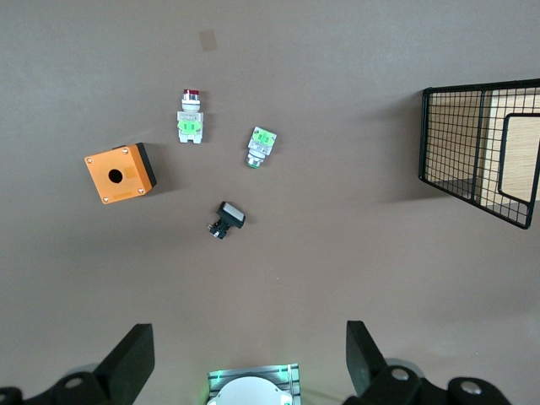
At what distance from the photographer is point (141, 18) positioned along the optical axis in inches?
19.48

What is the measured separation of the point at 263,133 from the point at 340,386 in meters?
0.582

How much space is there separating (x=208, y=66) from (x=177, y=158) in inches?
6.26

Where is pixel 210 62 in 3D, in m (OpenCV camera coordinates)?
(-0.099, -0.229, 0.518)

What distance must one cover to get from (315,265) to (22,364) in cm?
63.9

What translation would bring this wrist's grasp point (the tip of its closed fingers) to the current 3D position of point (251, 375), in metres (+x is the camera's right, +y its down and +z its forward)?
(-0.037, 0.307, 0.544)

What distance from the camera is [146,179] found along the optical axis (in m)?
0.525

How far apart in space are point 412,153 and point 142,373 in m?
0.558

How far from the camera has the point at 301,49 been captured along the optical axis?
0.518 meters

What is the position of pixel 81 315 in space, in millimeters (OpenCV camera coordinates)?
(-380, 217, 645)

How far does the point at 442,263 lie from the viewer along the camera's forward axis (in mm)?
646

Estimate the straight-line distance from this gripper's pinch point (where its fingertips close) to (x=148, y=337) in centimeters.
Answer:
4.9

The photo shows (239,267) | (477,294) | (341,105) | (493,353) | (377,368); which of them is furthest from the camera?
(493,353)

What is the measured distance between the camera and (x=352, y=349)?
0.451 feet

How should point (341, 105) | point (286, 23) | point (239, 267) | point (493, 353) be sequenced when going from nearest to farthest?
point (286, 23)
point (341, 105)
point (239, 267)
point (493, 353)

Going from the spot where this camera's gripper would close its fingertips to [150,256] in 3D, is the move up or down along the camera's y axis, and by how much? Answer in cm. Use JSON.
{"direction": "down", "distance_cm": 3.3}

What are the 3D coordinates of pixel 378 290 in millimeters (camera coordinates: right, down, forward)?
(213, 170, 658)

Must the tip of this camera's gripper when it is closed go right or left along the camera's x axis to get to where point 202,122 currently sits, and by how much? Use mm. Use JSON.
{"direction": "left", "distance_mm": 103}

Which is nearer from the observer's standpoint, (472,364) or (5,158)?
(5,158)

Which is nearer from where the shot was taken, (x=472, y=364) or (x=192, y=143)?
(x=192, y=143)

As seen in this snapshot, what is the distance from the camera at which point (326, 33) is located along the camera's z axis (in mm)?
512

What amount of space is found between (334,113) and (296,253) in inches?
10.40

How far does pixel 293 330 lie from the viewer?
677mm

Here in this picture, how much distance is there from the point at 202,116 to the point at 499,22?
49.8 centimetres

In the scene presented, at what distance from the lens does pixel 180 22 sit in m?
0.498

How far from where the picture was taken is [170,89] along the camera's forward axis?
0.527 metres

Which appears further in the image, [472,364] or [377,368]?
[472,364]
